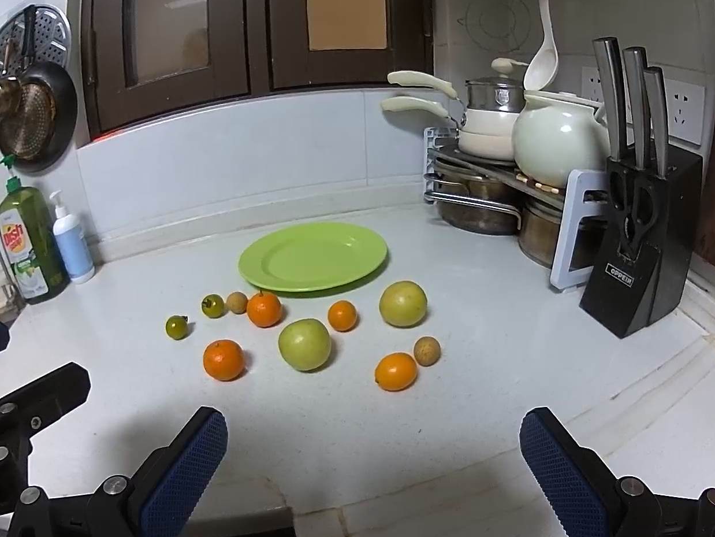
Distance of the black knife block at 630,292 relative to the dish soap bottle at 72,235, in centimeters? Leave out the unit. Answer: 87.2
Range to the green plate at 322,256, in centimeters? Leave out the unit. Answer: 53.7
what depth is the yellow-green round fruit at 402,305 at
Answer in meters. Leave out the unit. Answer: 0.370
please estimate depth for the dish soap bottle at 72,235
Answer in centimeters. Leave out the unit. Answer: 47.4
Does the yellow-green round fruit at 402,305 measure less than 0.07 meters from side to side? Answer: yep
